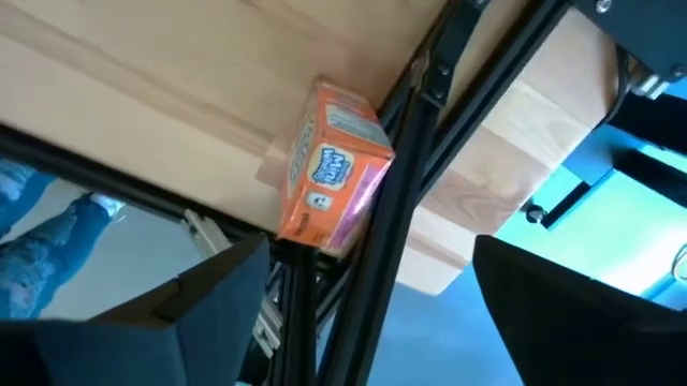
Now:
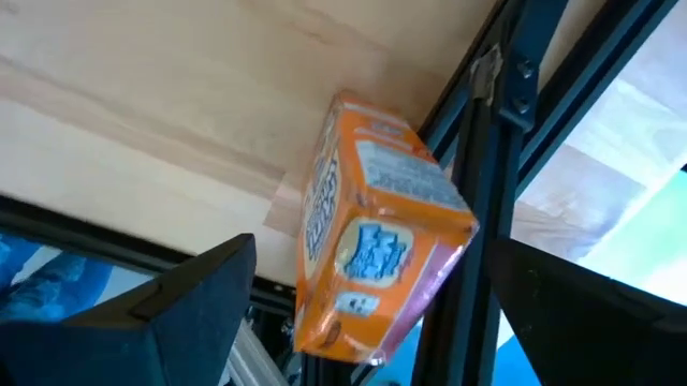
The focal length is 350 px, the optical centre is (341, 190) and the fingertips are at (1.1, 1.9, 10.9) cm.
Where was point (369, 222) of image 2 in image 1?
[328, 147]
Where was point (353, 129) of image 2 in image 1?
[326, 98]
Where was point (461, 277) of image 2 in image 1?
[384, 193]
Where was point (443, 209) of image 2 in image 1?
[374, 144]
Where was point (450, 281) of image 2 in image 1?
[378, 195]
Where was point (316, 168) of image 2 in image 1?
[298, 131]
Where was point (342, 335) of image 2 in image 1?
[310, 224]
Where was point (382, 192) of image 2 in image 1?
[337, 130]
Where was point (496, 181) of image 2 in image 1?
[417, 141]
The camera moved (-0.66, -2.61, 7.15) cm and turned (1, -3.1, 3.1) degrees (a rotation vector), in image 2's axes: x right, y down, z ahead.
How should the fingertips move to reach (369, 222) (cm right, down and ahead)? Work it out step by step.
Same point in image 1: (328, 147)
Lens distortion: small
With the camera's turn undone = (328, 147) rotated by (-1, 3.1, -3.1) degrees = (345, 153)
Shift in y = 153 − 222 = -69 px
Pixels from centre = 153 − 190 = -37 px
Depth = (focal length × move down − pixels from centre × move ahead) ÷ shift = (350 × (-2.61) − (-37) × 7.15) ÷ (-69) = (-913.5 − (-264.55)) ÷ (-69) = -648.95 ÷ (-69) = 9.4 cm
Right of the camera = (x − centre x) × depth ÷ focal length = (369 − 341) × 9.4 ÷ 350 = 0.8 cm
Down from the camera = (y − centre y) × depth ÷ focal length = (222 − 190) × 9.4 ÷ 350 = 0.9 cm
Offset = (right, down, depth) − fingertips = (0.8, 0.9, 9.4) − (1.1, 1.9, 10.9) = (-0.3, -1.0, -1.5) cm
Is that point where the fingertips would close? maybe
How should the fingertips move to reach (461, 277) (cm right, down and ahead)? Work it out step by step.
Same point in image 1: (384, 193)
Lens distortion: small
With the camera's turn undone = (384, 193) rotated by (-1, 3.1, -3.1) degrees = (404, 196)
Shift in y = 196 − 277 = -81 px
Pixels from centre = 196 − 190 = 6 px
Depth = (focal length × move down − pixels from centre × move ahead) ÷ shift = (350 × (-2.61) − 6 × 7.15) ÷ (-81) = (-913.5 − 42.9) ÷ (-81) = -956.4 ÷ (-81) = 11.8 cm
Right of the camera = (x − centre x) × depth ÷ focal length = (461 − 341) × 11.8 ÷ 350 = 4.0 cm
Down from the camera = (y − centre y) × depth ÷ focal length = (277 − 190) × 11.8 ÷ 350 = 2.9 cm
Offset = (right, down, depth) − fingertips = (4.0, 2.9, 11.8) − (1.1, 1.9, 10.9) = (2.9, 1.0, 0.9) cm
Is that point where the fingertips would close? maybe
